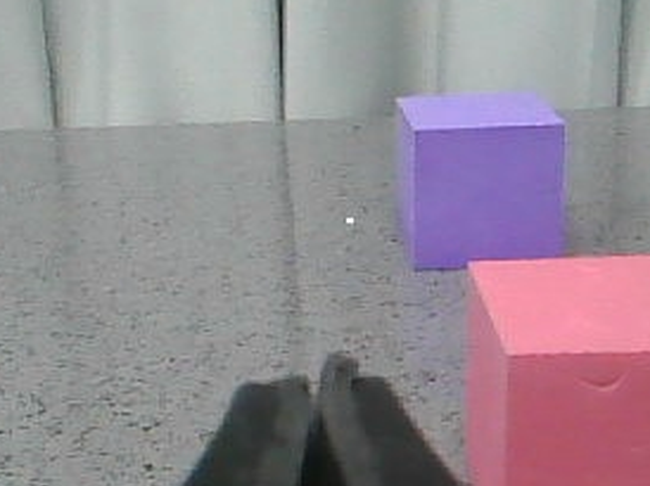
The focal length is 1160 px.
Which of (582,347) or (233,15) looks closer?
(582,347)

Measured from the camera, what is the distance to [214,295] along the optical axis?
457 mm

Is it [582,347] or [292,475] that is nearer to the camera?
[292,475]

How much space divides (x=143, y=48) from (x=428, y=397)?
40.4 cm

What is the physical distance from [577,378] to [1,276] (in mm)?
291

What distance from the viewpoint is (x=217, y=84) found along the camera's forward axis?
717 mm

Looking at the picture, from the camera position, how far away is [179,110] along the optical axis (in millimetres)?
723

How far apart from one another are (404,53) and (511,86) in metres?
0.070

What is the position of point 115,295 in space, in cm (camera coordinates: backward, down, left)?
(-46.0, 2.1, 8.3)

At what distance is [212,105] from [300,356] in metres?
0.349

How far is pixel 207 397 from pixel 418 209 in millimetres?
134

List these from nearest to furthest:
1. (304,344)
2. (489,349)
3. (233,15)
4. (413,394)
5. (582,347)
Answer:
(582,347)
(489,349)
(413,394)
(304,344)
(233,15)

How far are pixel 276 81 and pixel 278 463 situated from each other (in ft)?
2.067

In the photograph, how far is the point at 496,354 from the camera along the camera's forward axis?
0.903 ft

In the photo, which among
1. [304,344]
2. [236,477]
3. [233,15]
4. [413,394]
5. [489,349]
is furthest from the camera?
[233,15]

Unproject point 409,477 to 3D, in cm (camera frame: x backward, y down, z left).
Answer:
(-9.6, 1.9, -0.7)

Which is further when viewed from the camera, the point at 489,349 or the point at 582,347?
the point at 489,349

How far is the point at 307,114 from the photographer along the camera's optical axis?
2.366 ft

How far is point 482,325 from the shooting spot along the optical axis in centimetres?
29.2

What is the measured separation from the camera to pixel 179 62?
71.2 cm

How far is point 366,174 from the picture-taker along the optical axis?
609 millimetres

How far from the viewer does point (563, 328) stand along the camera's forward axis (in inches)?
10.80

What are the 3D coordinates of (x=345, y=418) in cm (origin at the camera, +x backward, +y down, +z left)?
(-10.8, 1.6, -0.2)
